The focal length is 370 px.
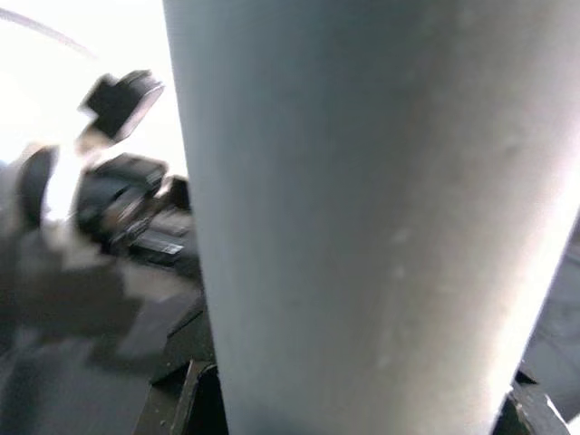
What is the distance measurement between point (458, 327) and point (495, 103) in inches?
1.08

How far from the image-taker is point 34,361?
20.5cm

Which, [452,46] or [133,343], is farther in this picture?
[133,343]

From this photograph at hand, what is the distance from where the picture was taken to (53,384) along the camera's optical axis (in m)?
0.20

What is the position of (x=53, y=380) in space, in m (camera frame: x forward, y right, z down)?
(0.198, -0.129, 0.090)

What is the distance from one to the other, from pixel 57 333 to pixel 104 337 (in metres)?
0.03

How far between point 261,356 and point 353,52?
4.2 cm

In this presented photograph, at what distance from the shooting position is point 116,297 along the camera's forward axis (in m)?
0.25

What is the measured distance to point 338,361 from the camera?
0.162 feet

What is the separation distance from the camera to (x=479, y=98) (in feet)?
0.12

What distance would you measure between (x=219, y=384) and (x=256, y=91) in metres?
0.05

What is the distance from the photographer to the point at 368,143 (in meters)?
0.04

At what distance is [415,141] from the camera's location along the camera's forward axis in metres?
0.04

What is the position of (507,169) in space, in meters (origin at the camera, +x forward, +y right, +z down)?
(0.038, 0.022, -0.005)

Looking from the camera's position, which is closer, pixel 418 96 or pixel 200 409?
pixel 418 96

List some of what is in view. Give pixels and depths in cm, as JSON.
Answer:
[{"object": "leg", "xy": [362, 208], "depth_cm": 4.0}]

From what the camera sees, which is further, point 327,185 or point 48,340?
point 48,340

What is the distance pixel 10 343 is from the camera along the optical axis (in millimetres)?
212
